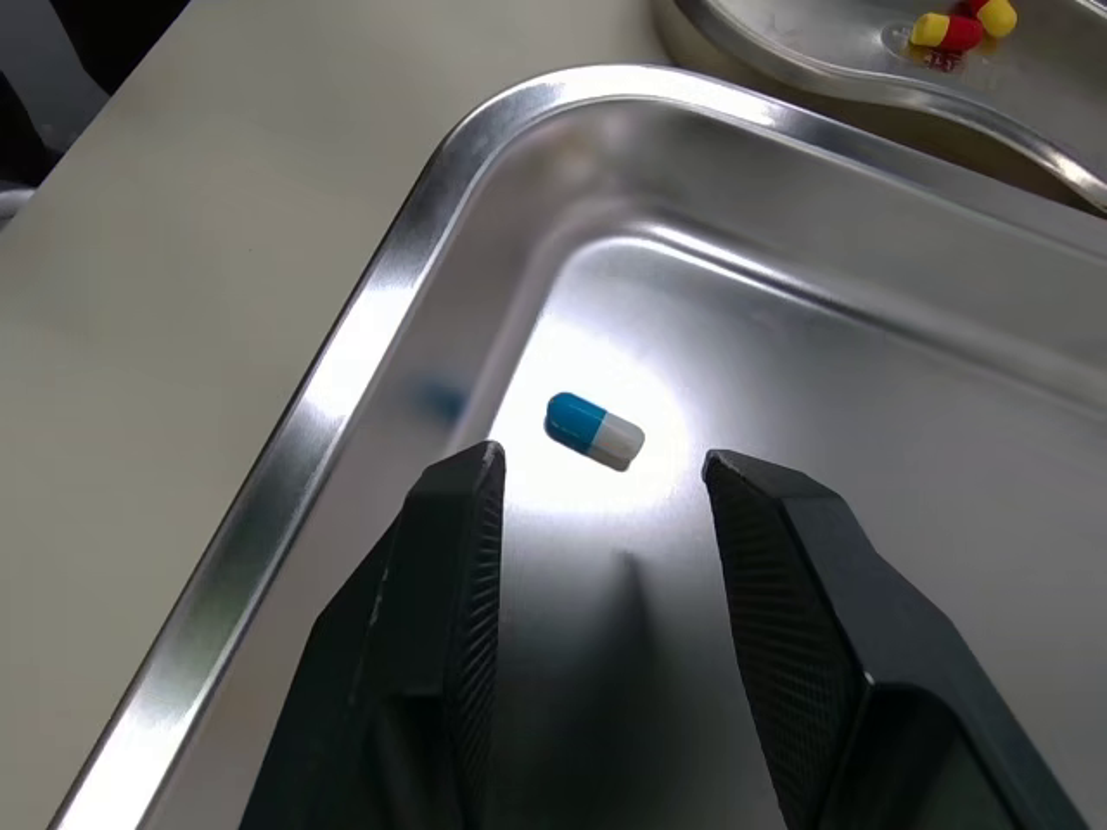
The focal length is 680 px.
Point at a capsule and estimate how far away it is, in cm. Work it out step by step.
Location: (578, 424)
Opposite edges: (547, 409), (637, 453)
Size in pixels = sqrt((637 - 547)**2 + (453 - 409)**2) = 100 px
Physical size ~ 2.0 cm
Distance from the camera = focal length * physical size / size in pixels = 680 * 2.0 / 100 = 13.6 cm
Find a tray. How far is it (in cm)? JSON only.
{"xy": [670, 246], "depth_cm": 15.2}
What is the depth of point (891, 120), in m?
0.155
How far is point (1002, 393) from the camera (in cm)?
15.2
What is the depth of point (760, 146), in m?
0.137
